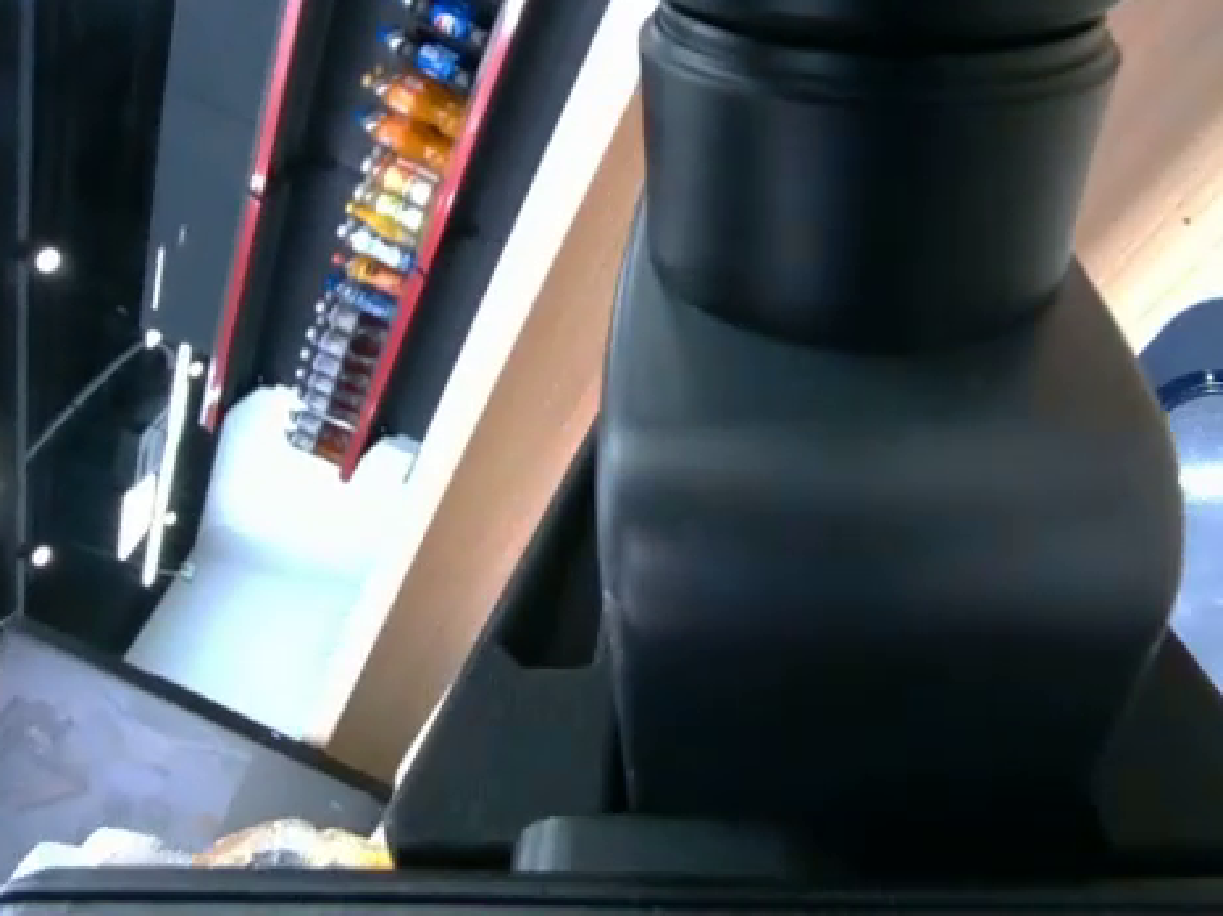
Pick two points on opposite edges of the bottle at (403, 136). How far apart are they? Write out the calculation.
Actual size: about 21.9 cm
Edge pixels: (358, 115), (449, 157)
Size in the image = sqrt((449 - 358)^2 + (157 - 115)^2) = 100 px
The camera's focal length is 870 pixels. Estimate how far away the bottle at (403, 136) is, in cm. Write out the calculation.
Distance = focal length * actual size / size in the image = 870 * 21.9 / 100 = 190.5 cm
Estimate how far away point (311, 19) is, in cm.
168.8
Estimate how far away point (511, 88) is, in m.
1.827
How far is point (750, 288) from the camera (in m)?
0.060
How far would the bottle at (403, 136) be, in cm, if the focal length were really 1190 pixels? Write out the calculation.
Distance = focal length * actual size / size in the image = 1190 * 21.9 / 100 = 260.6 cm
